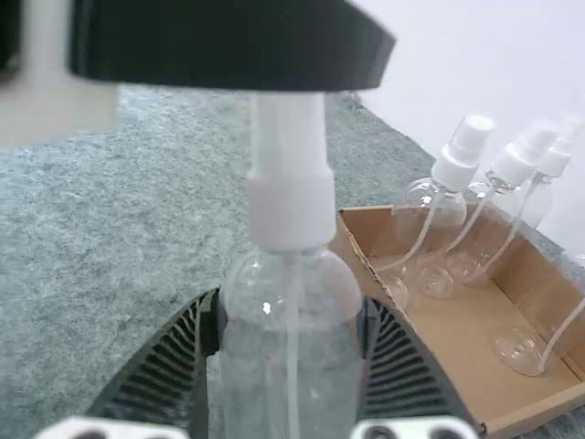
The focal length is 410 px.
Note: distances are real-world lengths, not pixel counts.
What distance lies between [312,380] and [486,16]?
1.585 ft

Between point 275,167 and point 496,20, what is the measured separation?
46.9 centimetres

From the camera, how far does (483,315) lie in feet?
1.158

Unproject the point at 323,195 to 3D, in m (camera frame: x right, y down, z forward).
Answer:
(0.005, -0.006, 0.103)

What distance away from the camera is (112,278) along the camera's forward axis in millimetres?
262

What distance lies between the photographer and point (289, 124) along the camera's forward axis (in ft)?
0.318

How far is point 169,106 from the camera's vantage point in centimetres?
46.2

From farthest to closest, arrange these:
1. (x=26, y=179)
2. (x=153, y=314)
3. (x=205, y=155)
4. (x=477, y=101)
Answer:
1. (x=477, y=101)
2. (x=205, y=155)
3. (x=26, y=179)
4. (x=153, y=314)

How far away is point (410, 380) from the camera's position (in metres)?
0.094

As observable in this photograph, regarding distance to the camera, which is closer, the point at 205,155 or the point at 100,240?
the point at 100,240

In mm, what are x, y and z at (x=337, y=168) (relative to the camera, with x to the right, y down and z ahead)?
(41, -60, 473)

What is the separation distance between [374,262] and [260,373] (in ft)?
0.779

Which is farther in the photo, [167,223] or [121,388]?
[167,223]

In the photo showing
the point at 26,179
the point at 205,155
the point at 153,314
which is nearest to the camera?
the point at 153,314

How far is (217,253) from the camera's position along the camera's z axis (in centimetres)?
30.5

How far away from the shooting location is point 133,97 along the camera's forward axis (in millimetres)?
452

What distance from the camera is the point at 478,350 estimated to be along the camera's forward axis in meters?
0.323

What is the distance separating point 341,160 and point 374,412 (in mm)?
417

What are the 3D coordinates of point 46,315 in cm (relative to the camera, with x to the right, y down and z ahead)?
(-14.3, 5.3, 23.2)

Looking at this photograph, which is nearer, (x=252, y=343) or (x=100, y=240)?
(x=252, y=343)

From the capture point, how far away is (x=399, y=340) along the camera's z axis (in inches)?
4.22

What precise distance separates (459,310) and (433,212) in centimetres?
13.1

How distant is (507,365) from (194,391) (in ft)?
0.979
